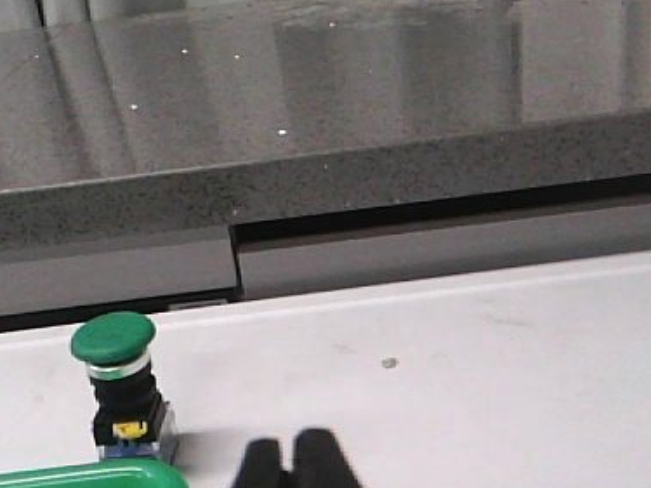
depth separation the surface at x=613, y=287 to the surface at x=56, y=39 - 0.439 metres
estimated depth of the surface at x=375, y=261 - 0.559 metres
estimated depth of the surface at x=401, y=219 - 0.557 metres
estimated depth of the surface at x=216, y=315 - 0.545 metres
